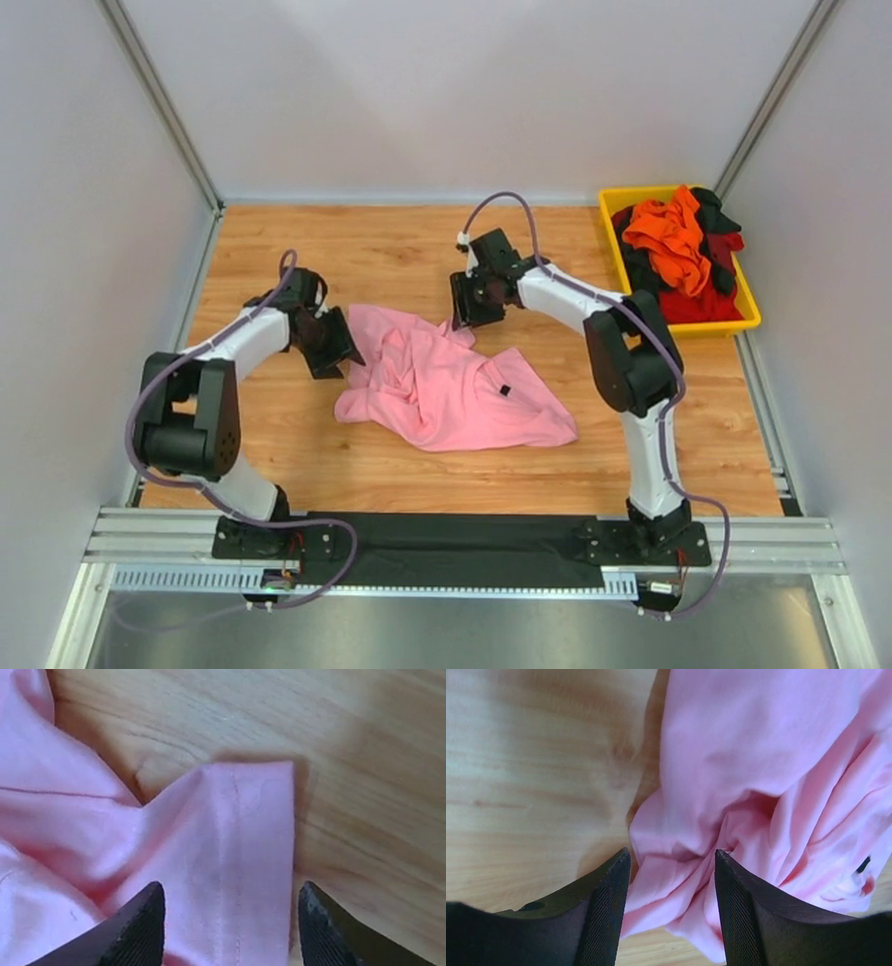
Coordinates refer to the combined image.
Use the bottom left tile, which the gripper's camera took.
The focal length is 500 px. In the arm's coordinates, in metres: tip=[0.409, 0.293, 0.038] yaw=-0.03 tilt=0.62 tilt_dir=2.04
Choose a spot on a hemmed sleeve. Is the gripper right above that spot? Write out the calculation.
Hemmed sleeve: pixel (235, 875)
Where the gripper would land: (241, 884)
Offset right in the image: about -0.002 m
Offset up in the image: about 0.002 m
Image right, in the arm's axes = (cos(yaw), sin(yaw)) = (cos(-0.03), sin(-0.03)) = (1.000, -0.030)
Image up, in the arm's axes = (-sin(yaw), cos(yaw)) = (0.030, 1.000)
Move = offset right * image right + offset up * image up = -0.002 * (1.000, -0.030) + 0.002 * (0.030, 1.000) = (-0.002, 0.002) m
Target = tip + move = (0.409, 0.293) + (-0.002, 0.002) = (0.407, 0.295) m
Distance to move = sqrt((-0.002)^2 + 0.002^2) = 0.003 m
Lined up (within 0.02 m)? 0.003 < 0.02, so yes
